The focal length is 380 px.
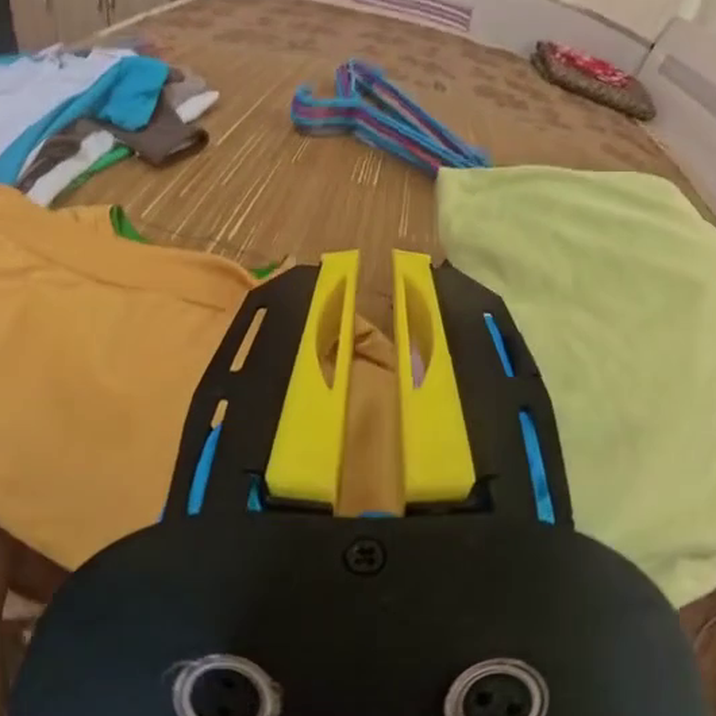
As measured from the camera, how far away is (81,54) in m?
0.531

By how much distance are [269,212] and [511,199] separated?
0.333 meters

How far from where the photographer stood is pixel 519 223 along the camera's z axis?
0.255 m

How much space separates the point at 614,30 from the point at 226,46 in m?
1.961

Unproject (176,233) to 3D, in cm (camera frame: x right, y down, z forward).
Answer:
(-23.1, -14.7, 42.4)

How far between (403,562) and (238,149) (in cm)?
64.3

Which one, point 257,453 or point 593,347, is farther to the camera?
point 593,347

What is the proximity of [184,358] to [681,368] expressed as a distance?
0.377 meters

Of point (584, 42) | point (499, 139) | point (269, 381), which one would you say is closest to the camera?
point (269, 381)

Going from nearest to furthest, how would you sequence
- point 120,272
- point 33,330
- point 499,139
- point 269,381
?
1. point 269,381
2. point 33,330
3. point 120,272
4. point 499,139

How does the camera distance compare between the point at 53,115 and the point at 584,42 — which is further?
the point at 584,42

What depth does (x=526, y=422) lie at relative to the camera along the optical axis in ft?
0.241

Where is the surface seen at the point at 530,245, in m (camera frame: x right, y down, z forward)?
(0.124, -0.075, 0.245)

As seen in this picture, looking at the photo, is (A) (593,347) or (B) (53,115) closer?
(A) (593,347)

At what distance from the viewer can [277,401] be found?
7.8 centimetres

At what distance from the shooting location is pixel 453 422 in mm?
74

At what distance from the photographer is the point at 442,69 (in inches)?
39.49

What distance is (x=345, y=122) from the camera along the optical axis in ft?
1.918

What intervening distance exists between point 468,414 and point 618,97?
2015mm

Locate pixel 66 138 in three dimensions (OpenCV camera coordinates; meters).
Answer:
(-0.438, -0.290, 0.391)

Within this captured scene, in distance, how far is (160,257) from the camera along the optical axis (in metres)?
0.373

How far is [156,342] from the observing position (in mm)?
335

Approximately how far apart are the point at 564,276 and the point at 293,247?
328mm
